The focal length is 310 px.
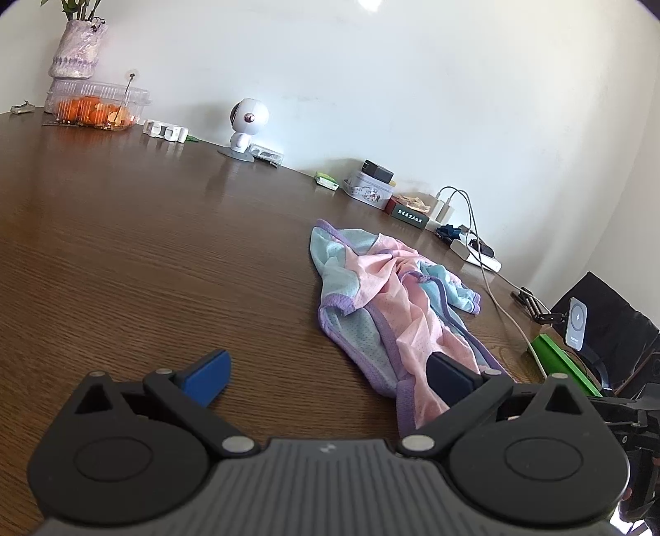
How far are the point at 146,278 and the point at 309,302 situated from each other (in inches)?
4.98

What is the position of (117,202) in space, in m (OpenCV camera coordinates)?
(-0.209, -0.076, 0.245)

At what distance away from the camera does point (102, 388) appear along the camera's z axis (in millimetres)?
72

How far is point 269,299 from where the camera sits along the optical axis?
0.227 metres

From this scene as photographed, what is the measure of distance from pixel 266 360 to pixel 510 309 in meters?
0.501

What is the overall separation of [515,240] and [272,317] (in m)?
1.002

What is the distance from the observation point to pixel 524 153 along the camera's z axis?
2.509 ft

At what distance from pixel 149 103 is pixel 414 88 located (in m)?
0.633

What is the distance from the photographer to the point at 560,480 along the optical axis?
0.122ft

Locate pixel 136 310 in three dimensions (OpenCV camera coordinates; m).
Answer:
(-0.114, 0.018, 0.156)

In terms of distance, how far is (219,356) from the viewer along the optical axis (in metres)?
0.130

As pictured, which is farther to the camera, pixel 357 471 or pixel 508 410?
pixel 508 410

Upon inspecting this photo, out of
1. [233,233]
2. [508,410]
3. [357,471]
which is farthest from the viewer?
[233,233]

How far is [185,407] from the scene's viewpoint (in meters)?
0.069

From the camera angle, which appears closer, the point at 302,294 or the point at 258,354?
the point at 258,354

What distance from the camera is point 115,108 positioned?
44.1 centimetres

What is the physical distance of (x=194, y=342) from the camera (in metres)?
0.160

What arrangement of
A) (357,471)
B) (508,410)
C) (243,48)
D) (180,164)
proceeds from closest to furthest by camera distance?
(357,471) < (508,410) < (180,164) < (243,48)

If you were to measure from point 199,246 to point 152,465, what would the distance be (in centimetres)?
22.3

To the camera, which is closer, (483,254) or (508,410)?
(508,410)

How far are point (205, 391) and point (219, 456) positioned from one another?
0.205ft

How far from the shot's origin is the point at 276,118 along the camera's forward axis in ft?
2.112

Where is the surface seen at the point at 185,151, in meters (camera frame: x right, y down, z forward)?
(-0.265, -0.236, 0.487)
